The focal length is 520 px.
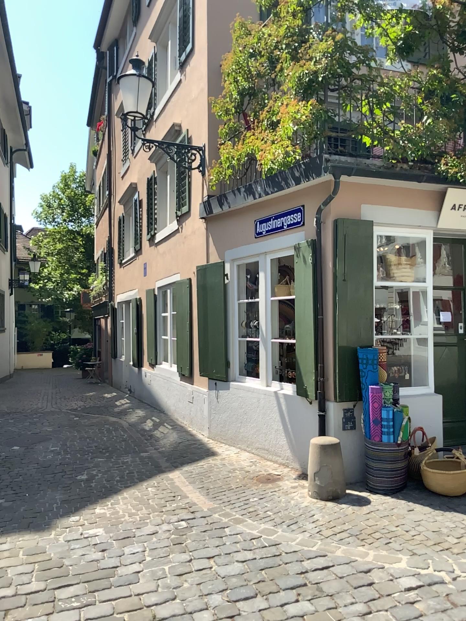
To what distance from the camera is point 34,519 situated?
422 centimetres

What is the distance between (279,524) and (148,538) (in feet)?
3.17

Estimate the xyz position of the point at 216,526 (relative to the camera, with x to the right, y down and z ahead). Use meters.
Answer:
(-0.13, 1.63, 3.86)

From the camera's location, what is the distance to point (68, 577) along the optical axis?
3223mm

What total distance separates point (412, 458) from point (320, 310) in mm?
1547

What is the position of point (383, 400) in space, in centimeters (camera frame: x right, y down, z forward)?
(132, 81, 457)

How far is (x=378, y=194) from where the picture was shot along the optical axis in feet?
16.3

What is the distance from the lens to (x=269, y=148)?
15.9 ft

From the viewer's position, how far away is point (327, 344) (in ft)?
16.0

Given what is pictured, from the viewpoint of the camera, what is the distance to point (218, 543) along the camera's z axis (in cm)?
359

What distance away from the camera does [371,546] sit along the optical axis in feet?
11.4

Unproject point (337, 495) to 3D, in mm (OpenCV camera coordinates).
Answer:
(876, 1579, 4379)

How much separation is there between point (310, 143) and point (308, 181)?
1.19ft

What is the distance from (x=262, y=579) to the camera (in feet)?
10.2

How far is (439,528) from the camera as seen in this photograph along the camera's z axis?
12.2ft
